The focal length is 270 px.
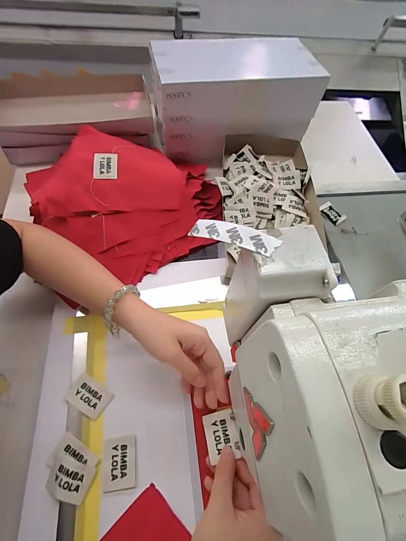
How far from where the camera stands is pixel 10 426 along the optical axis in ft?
1.08

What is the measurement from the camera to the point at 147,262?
16.42 inches

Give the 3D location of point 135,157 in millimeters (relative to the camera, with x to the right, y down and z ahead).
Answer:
(-110, -186, 440)

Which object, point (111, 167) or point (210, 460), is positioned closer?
point (210, 460)

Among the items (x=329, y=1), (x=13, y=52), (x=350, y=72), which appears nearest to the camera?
(x=13, y=52)

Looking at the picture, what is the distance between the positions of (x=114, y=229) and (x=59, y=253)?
0.10 metres

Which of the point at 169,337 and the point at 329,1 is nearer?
the point at 169,337

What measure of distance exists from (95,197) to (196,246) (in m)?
0.17

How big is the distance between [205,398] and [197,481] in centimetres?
7.9

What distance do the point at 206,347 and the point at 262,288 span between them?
6.61 inches

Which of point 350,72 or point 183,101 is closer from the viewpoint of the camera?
point 183,101

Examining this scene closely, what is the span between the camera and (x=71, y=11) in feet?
2.60

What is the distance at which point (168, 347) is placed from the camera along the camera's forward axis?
0.29 metres

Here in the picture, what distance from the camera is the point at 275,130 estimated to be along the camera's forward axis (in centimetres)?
55.3

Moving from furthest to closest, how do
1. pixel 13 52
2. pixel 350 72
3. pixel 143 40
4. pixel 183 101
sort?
pixel 350 72 → pixel 143 40 → pixel 13 52 → pixel 183 101

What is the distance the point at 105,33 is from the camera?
2.811 ft

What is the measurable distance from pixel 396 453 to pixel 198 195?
16.28 inches

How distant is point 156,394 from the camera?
1.105 ft

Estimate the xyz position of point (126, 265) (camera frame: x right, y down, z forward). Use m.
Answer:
(-0.119, -0.008, 0.412)

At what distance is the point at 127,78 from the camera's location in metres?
0.60

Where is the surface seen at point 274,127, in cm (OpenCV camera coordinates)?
(14.6, -29.2, 54.5)

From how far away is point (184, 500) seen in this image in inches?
11.43

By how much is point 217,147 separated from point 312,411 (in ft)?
1.80
